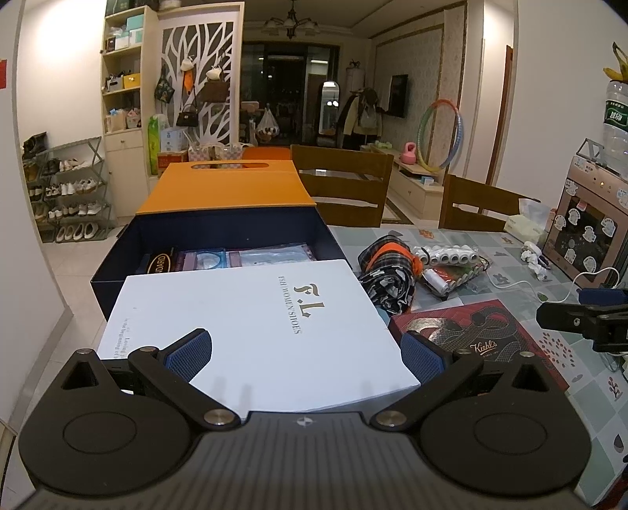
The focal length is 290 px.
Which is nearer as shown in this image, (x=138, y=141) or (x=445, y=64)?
(x=138, y=141)

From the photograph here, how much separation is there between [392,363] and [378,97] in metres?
4.854

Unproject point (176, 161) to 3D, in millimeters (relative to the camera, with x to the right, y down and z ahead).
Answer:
(-1053, -803, 2088)

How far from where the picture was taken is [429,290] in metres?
0.529

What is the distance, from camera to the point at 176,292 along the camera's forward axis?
302 mm

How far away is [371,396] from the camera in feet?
0.687

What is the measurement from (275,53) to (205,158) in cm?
381.2

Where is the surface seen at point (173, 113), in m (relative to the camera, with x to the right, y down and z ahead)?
(-1.173, -1.300, 2.135)

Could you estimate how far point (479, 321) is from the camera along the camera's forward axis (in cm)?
33.7

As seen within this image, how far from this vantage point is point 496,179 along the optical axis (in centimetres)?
116.8

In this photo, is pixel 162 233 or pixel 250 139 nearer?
pixel 162 233

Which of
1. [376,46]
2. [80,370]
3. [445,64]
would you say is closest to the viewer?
[80,370]

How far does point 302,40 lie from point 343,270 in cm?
563.3

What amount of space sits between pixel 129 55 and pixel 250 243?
8.250 feet

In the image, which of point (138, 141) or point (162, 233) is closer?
point (162, 233)

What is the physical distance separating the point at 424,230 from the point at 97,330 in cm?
168.6

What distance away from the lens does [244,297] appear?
0.305 meters

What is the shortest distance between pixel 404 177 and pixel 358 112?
6.019ft

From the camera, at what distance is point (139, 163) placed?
81.23 inches

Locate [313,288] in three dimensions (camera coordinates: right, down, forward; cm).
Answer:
(0.8, 3.0, 32.6)

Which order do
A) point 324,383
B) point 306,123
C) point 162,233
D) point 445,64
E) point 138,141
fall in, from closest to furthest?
point 324,383 → point 162,233 → point 138,141 → point 445,64 → point 306,123

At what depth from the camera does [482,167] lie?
7.753 feet

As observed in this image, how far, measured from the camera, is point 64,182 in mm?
1845
